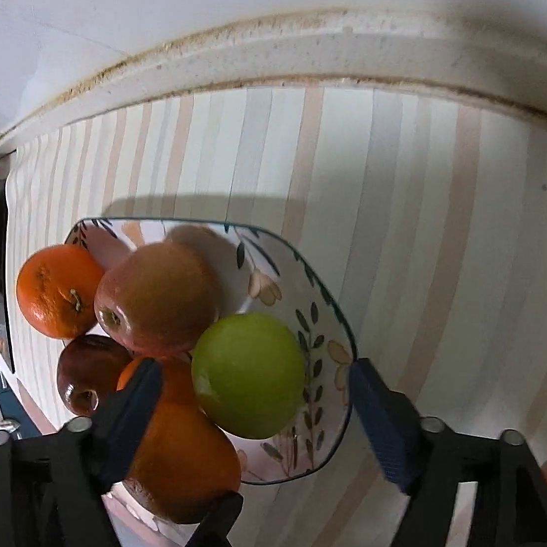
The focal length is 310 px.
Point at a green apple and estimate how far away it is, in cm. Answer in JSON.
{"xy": [249, 374], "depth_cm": 11.8}
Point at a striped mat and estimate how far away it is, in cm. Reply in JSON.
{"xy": [430, 243], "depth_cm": 12.5}
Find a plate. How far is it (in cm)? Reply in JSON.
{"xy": [331, 302], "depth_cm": 12.2}
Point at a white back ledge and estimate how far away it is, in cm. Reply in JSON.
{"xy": [306, 59], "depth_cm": 12.4}
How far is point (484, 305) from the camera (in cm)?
11.4
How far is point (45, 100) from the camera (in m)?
0.213
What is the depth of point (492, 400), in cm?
11.2
